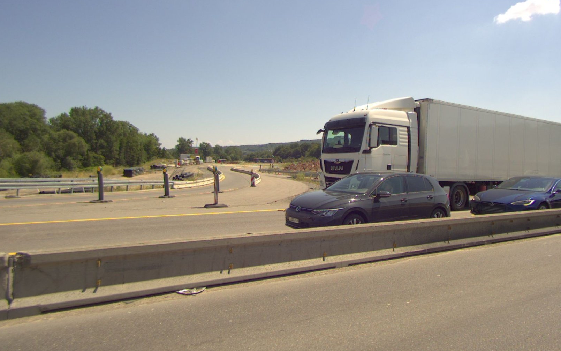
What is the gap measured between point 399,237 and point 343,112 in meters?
7.11

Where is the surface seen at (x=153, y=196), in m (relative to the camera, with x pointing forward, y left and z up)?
(17.13, 6.26, -0.99)

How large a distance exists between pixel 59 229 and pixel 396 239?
709cm

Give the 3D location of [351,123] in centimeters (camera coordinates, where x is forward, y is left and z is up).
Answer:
(1154, -243, 168)

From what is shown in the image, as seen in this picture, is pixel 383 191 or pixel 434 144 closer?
pixel 383 191

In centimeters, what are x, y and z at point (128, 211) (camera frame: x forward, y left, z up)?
(1069, 466, -107)

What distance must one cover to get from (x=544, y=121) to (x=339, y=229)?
648 inches

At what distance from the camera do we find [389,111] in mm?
11467

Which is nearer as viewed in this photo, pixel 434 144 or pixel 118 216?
pixel 118 216

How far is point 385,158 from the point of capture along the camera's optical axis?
11.3 metres

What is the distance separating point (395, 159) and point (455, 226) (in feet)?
16.5

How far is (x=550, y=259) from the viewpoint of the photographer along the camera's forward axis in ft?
19.1

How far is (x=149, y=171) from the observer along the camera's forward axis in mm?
54538

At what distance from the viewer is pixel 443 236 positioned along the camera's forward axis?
6.64 m

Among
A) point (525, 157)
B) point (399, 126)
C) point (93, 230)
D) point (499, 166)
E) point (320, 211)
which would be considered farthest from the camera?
point (525, 157)

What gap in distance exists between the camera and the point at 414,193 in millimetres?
7788

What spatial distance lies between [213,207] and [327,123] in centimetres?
518

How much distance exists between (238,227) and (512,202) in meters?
7.86

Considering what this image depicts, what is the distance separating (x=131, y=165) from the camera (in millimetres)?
48807

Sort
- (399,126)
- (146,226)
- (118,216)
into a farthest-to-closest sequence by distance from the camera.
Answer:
(399,126) → (118,216) → (146,226)

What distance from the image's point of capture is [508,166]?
14.8 m

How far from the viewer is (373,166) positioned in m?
11.1

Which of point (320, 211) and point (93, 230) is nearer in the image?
point (320, 211)
